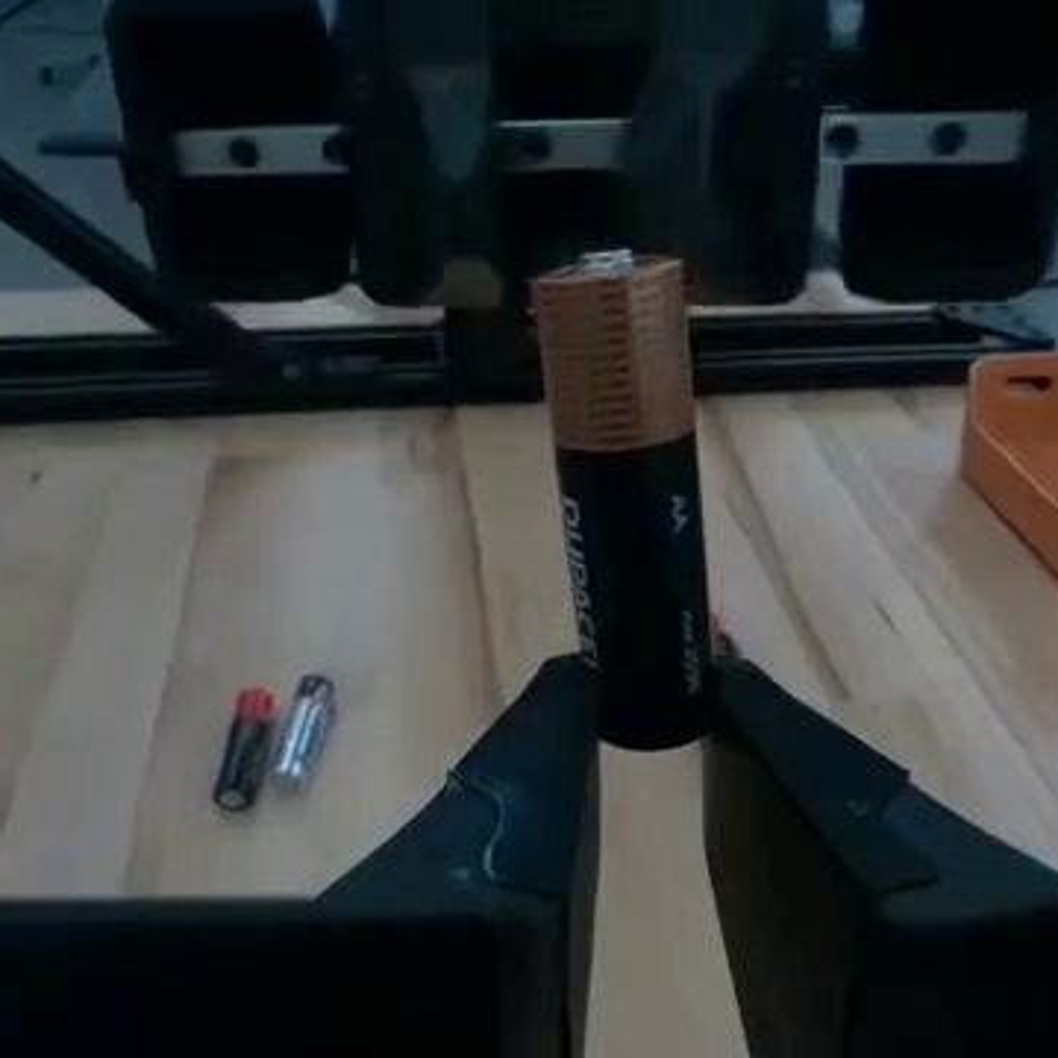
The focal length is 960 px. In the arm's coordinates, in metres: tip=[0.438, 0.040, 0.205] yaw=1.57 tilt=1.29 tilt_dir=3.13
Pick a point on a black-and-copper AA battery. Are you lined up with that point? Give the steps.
Black-and-copper AA battery: at (612, 501)
Going straight down, the gripper lands at: (636, 697)
Offset right in the picture ≈ -0.004 m
Offset up in the picture ≈ -0.001 m
Picture right, in the arm's axes = (cos(yaw), sin(yaw)) = (cos(1.57), sin(1.57)) = (0.001, 1.000)
Picture up, in the arm's axes = (-sin(yaw), cos(yaw)) = (-1.000, 0.001)
Move = offset right × picture right + offset up × picture up = -0.004 × (0.001, 1.000) + (-0.001) × (-1.000, 0.001) = (0.001, -0.004) m
Target = tip + move = (0.438, 0.040) + (0.001, -0.004) = (0.439, 0.036) m
Distance to move = √(0.001² + (-0.004)²) = 0.004 m
Lined up (within 0.02 m)? 0.004 < 0.02, so yes
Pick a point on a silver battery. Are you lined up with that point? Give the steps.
Silver battery: at (298, 730)
Going straight down, the gripper lands at: (636, 697)
Offset right in the picture ≈ -0.099 m
Offset up in the picture ≈ 0.168 m (as if seen from straight overhead; perspective puts the point's pixel below the landing spot)
Picture right, in the arm's axes = (cos(yaw), sin(yaw)) = (cos(1.57), sin(1.57)) = (0.001, 1.000)
Picture up, in the arm's axes = (-sin(yaw), cos(yaw)) = (-1.000, 0.001)
Move = offset right × picture right + offset up × picture up = -0.099 × (0.001, 1.000) + 0.168 × (-1.000, 0.001) = (-0.168, -0.099) m
Target = tip + move = (0.438, 0.040) + (-0.168, -0.099) = (0.270, -0.059) m
Distance to move = √((-0.168)² + (-0.099)²) = 0.195 m
Lined up (within 0.02 m)? 0.195 ≥ 0.02, so no
